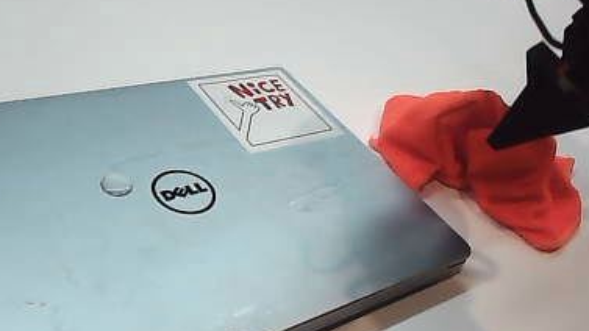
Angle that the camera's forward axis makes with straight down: 54°
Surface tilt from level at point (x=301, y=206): 0°
